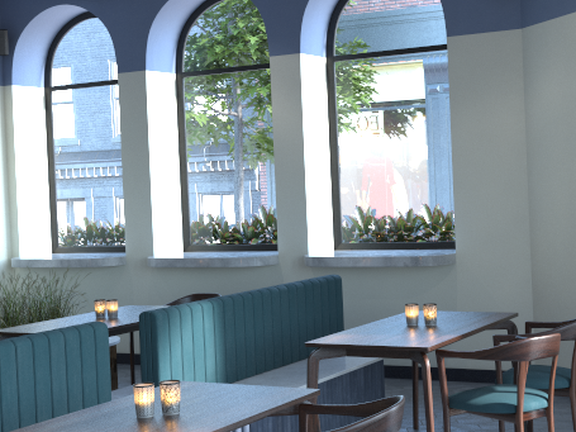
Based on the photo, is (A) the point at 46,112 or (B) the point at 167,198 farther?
(A) the point at 46,112

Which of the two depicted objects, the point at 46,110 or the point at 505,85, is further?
the point at 46,110

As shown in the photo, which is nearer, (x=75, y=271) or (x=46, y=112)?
(x=75, y=271)

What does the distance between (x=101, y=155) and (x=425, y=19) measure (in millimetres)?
3587

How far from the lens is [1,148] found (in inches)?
430

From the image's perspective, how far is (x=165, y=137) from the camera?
10365 mm

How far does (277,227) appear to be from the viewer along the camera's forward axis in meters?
9.53

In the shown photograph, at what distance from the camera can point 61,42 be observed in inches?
442

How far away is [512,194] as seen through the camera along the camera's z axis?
8.53 m

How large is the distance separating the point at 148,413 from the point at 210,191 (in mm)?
6403

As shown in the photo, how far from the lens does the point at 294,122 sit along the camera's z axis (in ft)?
30.9

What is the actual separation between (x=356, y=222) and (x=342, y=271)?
2.09 feet

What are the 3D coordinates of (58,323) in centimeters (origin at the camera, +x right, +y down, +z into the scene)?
(-148, 70, 724)

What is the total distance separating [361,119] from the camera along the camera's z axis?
966 cm

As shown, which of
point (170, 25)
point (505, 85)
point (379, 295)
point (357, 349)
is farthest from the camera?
point (170, 25)

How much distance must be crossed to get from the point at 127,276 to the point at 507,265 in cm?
360

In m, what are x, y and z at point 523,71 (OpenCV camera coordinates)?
(1.76, -1.08, 8.44)

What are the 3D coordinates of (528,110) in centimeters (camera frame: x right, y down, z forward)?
(179, -78, 840)

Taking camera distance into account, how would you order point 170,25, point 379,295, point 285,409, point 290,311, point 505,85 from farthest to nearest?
point 170,25
point 379,295
point 505,85
point 290,311
point 285,409

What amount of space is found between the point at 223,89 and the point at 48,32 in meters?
2.06

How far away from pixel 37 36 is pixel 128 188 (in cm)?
197

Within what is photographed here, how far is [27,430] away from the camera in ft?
13.0

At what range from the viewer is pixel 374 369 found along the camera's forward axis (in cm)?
724
